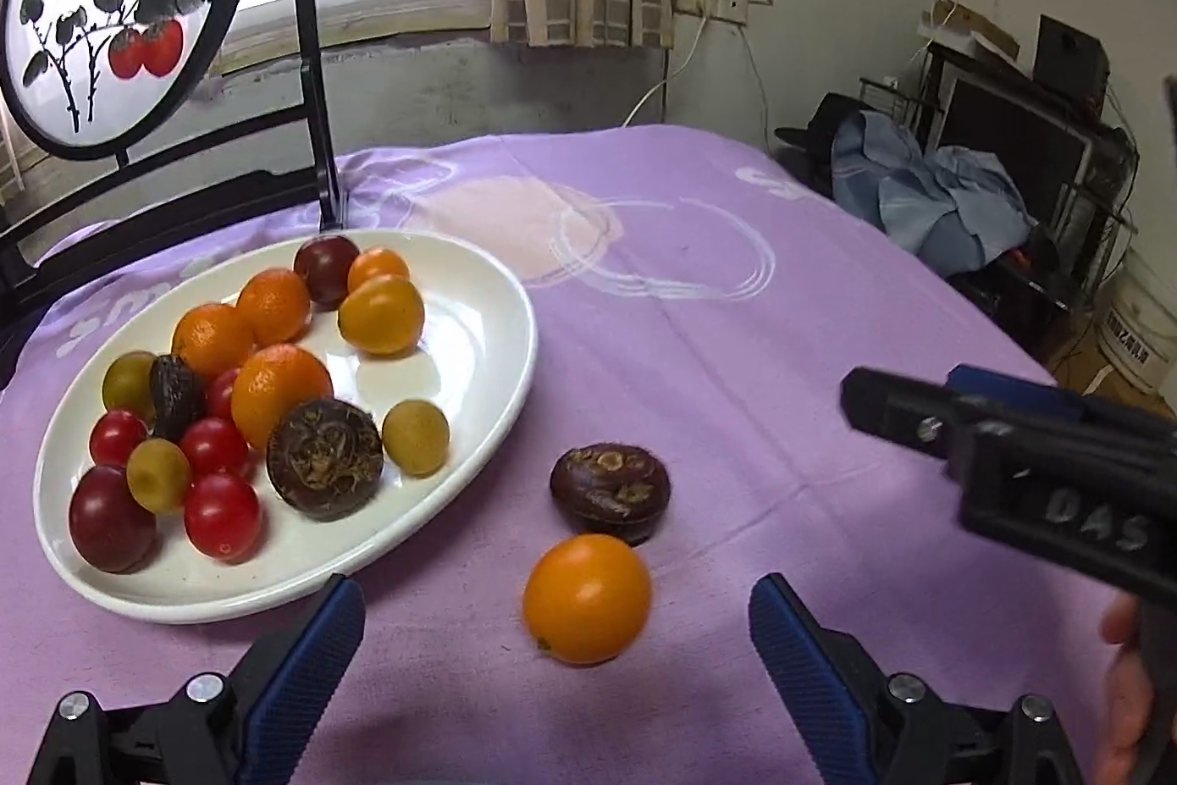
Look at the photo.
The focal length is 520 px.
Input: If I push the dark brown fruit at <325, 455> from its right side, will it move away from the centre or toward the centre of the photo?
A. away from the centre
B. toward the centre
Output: A
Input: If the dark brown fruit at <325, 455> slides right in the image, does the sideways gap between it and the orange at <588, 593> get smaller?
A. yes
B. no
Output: A
